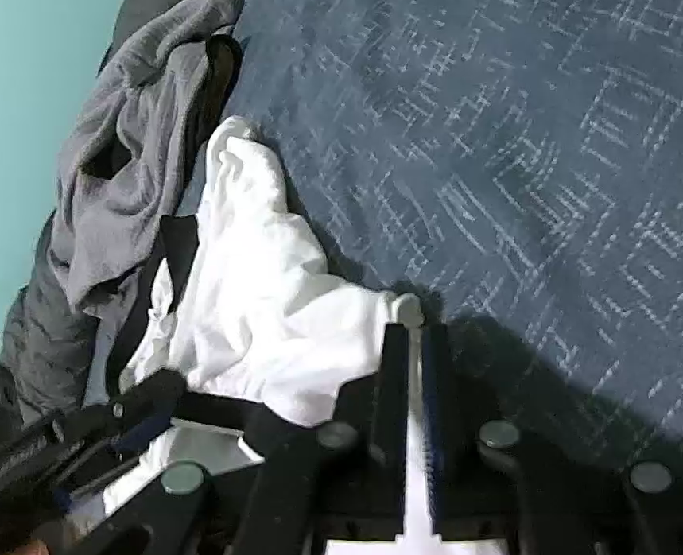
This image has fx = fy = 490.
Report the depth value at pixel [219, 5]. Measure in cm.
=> About 53.0 centimeters.
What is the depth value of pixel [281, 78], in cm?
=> 31.5 centimeters from the camera.
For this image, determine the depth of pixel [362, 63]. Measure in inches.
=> The camera is 8.4 inches from pixel [362, 63].
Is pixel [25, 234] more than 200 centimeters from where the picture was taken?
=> no
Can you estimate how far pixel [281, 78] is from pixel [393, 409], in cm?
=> My estimate is 28.0 centimeters.
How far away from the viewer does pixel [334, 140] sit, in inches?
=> It's 8.6 inches away.
